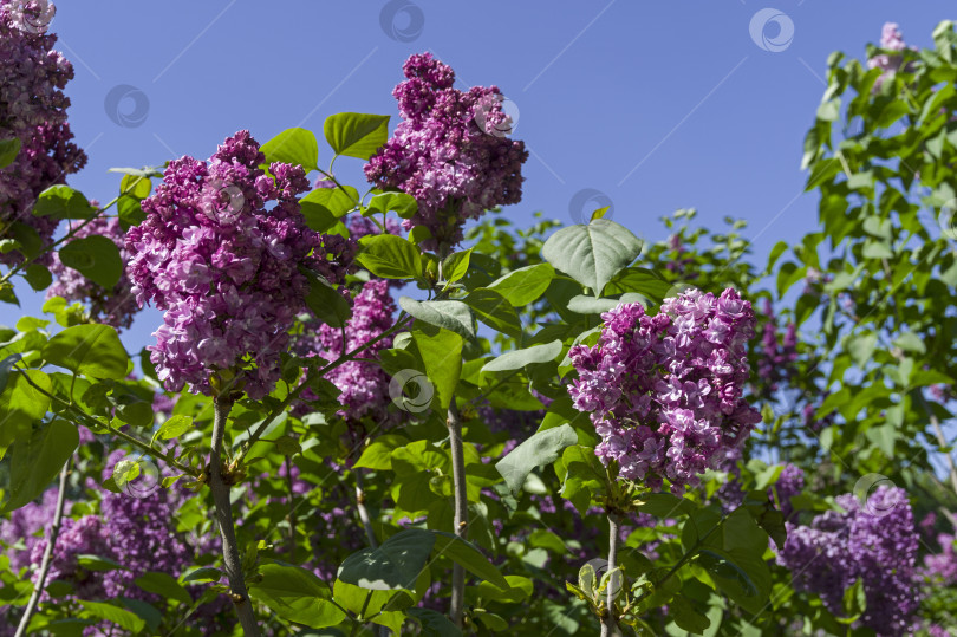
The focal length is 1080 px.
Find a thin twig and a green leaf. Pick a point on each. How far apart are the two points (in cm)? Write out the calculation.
Thin twig: at (460, 509), depth ≈ 77.0 cm
Green leaf: at (390, 561), depth ≈ 59.6 cm
Difference in the image plane ≈ 3.6 cm
Depth difference = 77.0 − 59.6 = 17.4 cm
Total distance = √(difference in the image plane² + depth difference²) = √(3.6² + 17.4²) = 17.8 cm
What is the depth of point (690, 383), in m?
0.632
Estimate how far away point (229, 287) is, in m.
0.611
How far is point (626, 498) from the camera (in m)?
0.664
